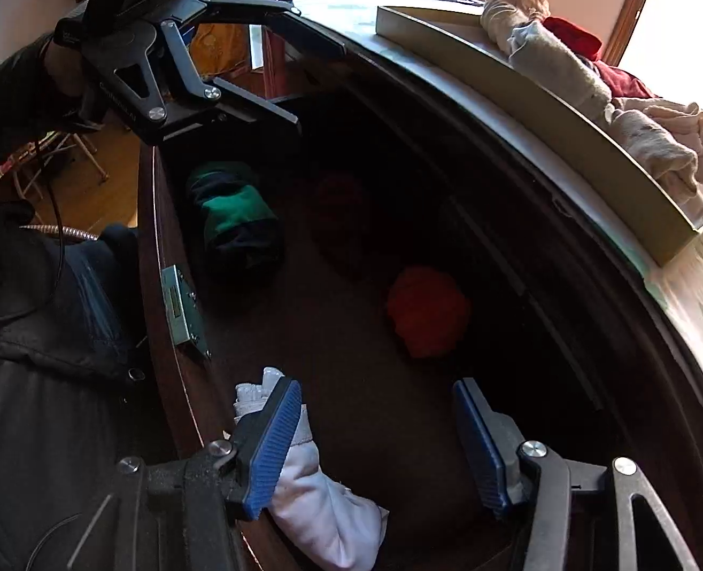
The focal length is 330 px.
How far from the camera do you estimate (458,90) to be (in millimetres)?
140

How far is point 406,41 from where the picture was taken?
17.0 centimetres

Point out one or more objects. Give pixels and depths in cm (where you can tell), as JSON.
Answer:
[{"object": "metal lock plate", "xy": [181, 305]}, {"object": "white roll", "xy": [317, 513]}, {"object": "red roll", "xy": [427, 313]}, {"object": "open dark wooden drawer", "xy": [156, 230]}, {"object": "green-and-dark roll", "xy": [237, 219]}, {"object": "shallow tray", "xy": [558, 107], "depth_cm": 10.5}]

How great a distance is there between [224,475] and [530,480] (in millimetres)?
71

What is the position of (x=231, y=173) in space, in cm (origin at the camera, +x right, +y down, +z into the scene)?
(-10.6, -9.8, 26.2)

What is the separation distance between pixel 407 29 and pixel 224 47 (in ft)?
5.960

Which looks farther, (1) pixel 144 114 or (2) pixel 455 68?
(2) pixel 455 68

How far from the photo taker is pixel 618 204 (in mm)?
98

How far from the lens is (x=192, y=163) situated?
255mm

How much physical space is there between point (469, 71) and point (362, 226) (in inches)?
6.28

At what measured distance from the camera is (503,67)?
0.120 meters

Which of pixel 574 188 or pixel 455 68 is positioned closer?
pixel 574 188

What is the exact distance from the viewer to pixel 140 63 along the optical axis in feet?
0.252

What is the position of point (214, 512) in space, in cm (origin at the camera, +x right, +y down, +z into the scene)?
(-2.8, 4.4, 4.9)

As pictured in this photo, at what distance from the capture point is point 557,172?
106 mm

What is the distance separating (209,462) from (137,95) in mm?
113

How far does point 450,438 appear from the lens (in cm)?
19.2

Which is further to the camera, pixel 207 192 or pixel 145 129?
pixel 207 192
